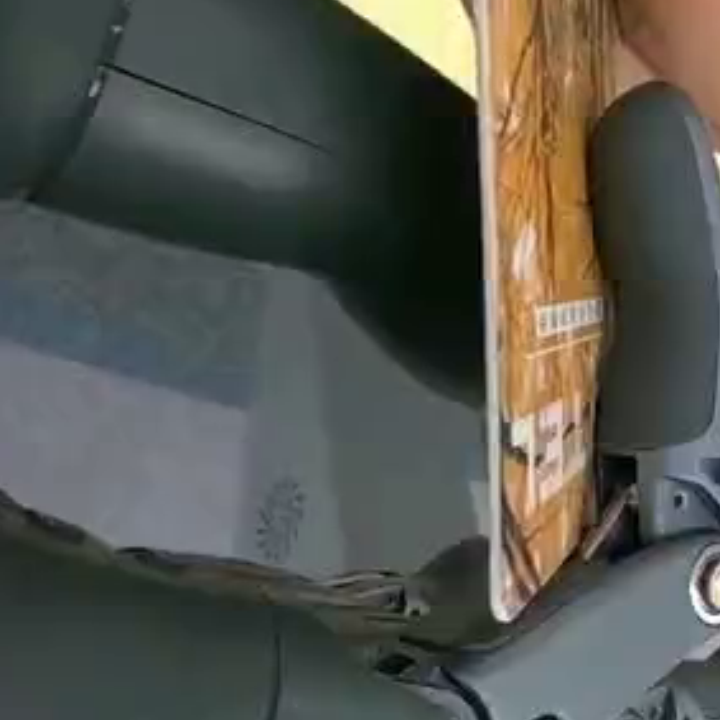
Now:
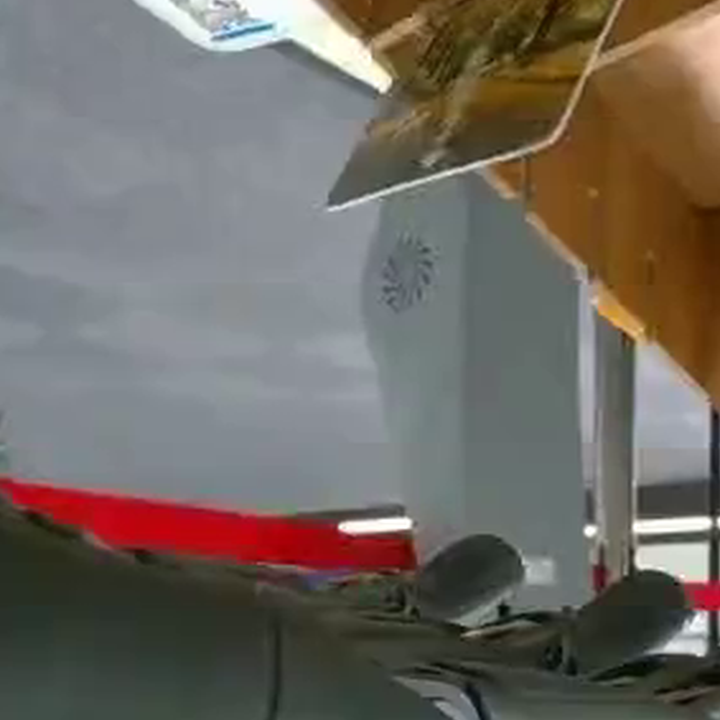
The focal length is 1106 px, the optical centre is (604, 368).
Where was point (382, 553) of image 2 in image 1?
out of view
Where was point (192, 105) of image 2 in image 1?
[53, 466]
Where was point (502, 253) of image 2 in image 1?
[379, 463]
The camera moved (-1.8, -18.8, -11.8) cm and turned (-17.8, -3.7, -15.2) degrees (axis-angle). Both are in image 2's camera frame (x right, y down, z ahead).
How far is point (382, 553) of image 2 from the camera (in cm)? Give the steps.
Match in image 1: out of view, so can't triangulate
Depth by eye ≈ 125.7 cm
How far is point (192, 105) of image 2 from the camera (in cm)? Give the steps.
Match in image 1: (53, 466)
Lens distortion: small
Without the rotation = (53, 466) rotated by (17.8, 3.7, 15.2) degrees = (158, -18)
Disparity in y = -18 - 105 = -123 px
Pixels from centre = -18 - 368 = -386 px
Depth = (focal length · move down - pixels from centre · move ahead) / disparity = (1106 · (-18.8) - (-386) · (-11.8)) / (-123) = (-20792.8 - 4554.8) / (-123) = -25347.6 / (-123) = 206.1 cm
